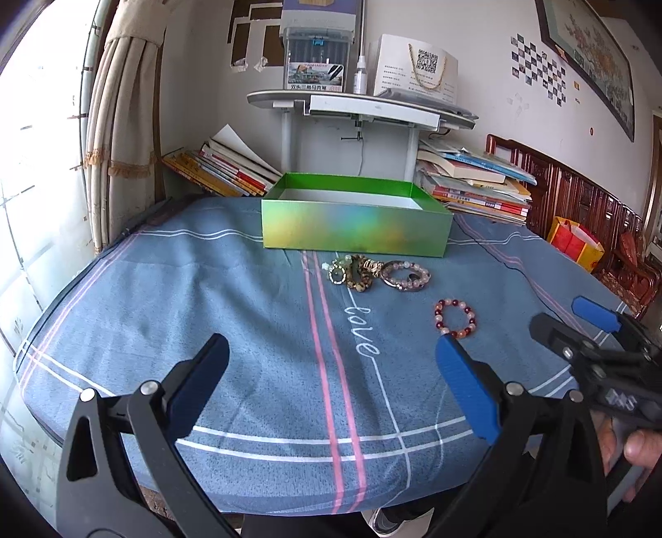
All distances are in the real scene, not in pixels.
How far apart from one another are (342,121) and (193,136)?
434 millimetres

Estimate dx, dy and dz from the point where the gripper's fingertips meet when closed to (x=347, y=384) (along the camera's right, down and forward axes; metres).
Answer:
(0.013, 0.057, 0.047)

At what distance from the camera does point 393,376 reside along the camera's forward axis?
0.19 m

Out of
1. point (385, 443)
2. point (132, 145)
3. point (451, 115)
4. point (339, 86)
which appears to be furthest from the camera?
point (339, 86)

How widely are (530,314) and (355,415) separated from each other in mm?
265

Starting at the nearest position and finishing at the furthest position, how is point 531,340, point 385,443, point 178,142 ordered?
1. point 385,443
2. point 531,340
3. point 178,142

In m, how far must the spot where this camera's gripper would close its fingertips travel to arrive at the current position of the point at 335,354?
0.09

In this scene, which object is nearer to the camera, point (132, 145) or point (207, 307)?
point (207, 307)

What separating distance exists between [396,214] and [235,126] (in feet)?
1.80

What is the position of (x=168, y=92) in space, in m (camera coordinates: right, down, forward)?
(-0.395, -0.413, 0.420)

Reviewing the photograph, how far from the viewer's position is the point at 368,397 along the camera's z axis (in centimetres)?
16.8

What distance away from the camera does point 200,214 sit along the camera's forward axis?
0.47 m

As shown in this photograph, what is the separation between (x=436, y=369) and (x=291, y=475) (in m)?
0.14

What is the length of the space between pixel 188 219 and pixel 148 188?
0.12m

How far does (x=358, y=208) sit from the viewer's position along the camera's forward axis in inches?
13.06

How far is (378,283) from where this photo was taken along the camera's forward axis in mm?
303

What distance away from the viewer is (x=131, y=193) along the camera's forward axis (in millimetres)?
362

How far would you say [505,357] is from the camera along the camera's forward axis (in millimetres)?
197

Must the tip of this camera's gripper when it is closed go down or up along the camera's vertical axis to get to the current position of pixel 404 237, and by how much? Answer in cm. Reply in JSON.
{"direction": "up", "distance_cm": 7.1}

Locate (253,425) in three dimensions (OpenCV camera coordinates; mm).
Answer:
(-52, 110, 141)

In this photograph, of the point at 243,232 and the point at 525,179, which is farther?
the point at 525,179

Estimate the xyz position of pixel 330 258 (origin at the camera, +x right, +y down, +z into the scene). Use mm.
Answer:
(0, -5, 349)

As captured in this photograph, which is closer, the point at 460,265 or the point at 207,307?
the point at 207,307

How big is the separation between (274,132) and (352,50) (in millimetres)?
313

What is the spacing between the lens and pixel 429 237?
354 millimetres

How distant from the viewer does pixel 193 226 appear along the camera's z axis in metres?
0.41

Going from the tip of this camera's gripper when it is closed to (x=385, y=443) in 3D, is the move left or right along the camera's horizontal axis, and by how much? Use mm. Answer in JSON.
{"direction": "right", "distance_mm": 37}
